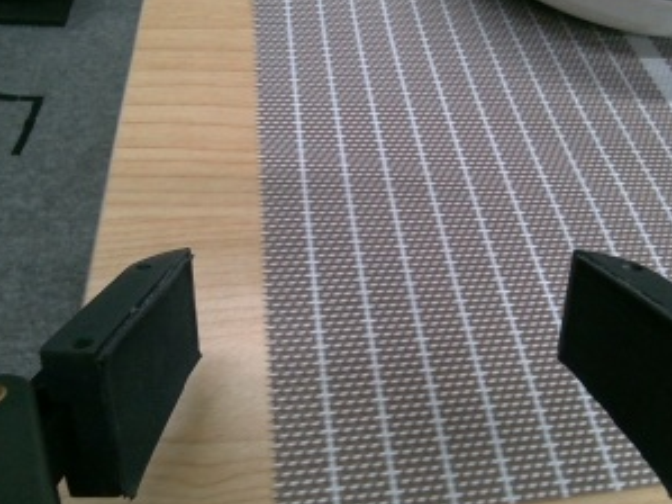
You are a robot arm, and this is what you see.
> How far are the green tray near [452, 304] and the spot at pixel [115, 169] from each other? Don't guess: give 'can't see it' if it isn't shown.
can't see it
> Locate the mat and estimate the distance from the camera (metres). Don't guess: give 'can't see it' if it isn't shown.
[446, 205], 0.144 m
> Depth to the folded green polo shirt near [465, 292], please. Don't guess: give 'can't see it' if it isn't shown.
can't see it
